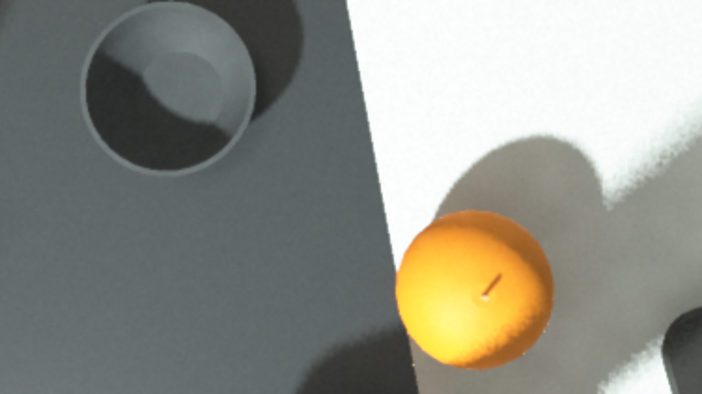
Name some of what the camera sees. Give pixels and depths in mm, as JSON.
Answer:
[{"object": "bowl", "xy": [167, 88], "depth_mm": 561}]

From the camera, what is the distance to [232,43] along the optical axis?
538 millimetres

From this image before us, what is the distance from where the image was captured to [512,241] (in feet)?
1.627

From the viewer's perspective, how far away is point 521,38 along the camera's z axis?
0.561 meters

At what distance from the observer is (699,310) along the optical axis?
55.1cm

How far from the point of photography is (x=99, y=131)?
53.1cm

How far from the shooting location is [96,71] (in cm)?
53.6

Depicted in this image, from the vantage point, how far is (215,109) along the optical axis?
1.840 feet
